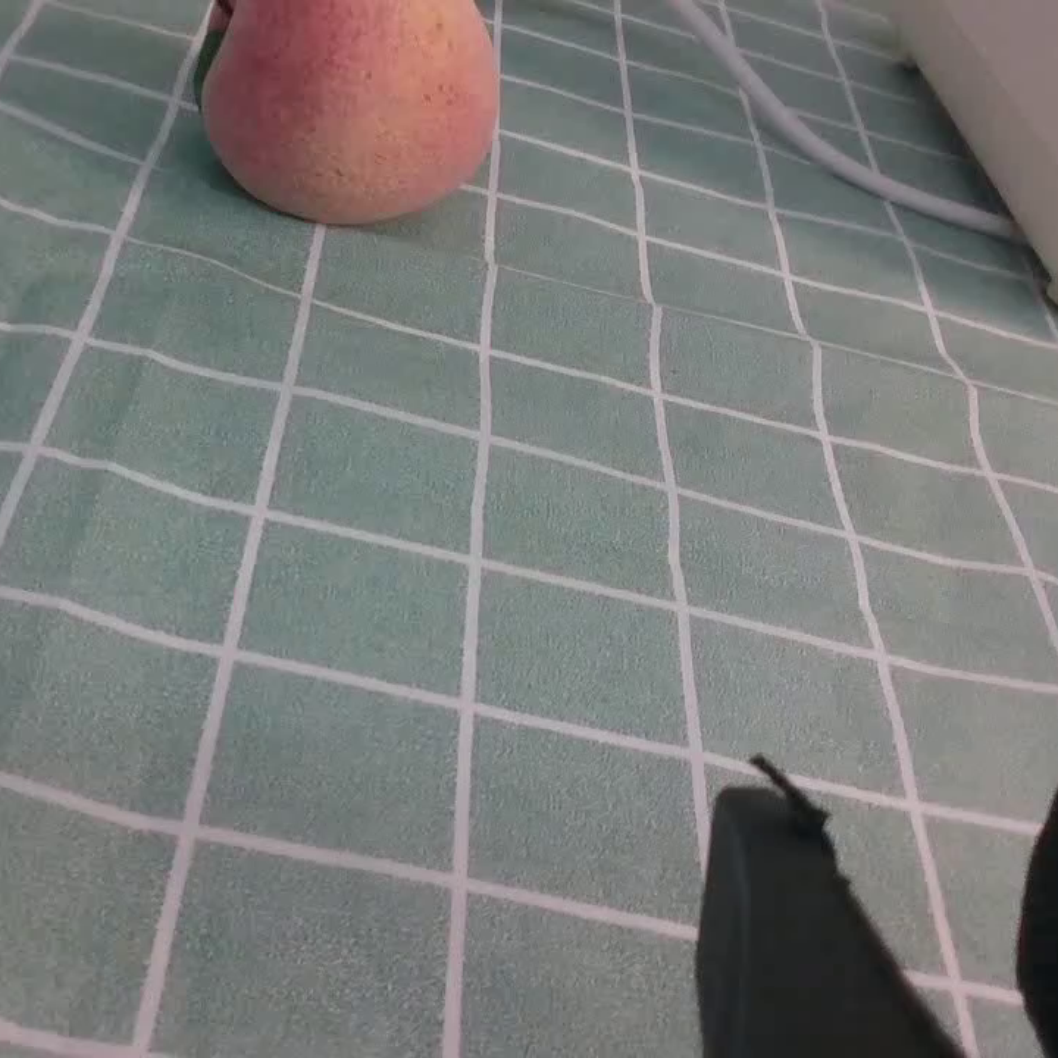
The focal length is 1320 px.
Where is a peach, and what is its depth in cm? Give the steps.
Location: (348, 90)
Endpoints: (203, 112), (495, 112)
Size in pixels = 495 - 203 = 292 px
Physical size: about 6.9 cm
Distance from the camera = focal length * physical size / size in pixels = 1320 * 6.9 / 292 = 31.2 cm
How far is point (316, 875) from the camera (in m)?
0.209
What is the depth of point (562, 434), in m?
0.311
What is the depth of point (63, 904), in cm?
19.0
